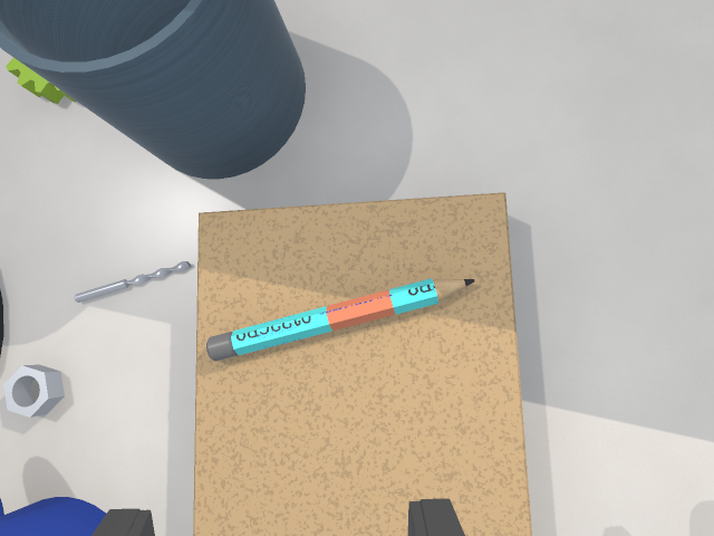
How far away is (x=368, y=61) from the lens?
22.9 centimetres

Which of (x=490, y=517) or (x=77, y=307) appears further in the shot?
(x=77, y=307)

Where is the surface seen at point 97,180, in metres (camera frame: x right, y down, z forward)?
(-0.121, -0.041, 0.238)

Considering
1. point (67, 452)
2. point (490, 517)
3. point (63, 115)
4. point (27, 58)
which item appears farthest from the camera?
point (63, 115)

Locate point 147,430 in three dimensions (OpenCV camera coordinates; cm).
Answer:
(-8.9, 6.9, 21.8)

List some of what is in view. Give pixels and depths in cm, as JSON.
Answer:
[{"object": "pencil", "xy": [333, 317], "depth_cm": 18.0}, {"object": "box", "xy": [363, 384], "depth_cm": 18.4}, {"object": "nut", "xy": [22, 394], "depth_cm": 22.3}, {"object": "mug", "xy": [175, 82], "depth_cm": 15.4}]

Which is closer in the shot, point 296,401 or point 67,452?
point 296,401

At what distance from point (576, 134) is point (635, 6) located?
6.2cm

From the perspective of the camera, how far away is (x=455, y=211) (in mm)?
188

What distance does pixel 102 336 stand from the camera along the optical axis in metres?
0.23

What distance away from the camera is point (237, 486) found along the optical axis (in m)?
0.18

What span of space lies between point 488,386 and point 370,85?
138 millimetres

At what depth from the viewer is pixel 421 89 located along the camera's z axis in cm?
22.4

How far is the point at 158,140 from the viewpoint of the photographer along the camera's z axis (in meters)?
0.19

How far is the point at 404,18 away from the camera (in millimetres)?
230

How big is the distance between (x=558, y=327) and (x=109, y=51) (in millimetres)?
215

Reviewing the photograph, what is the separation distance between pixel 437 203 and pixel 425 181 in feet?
0.10

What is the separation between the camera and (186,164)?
21.3cm
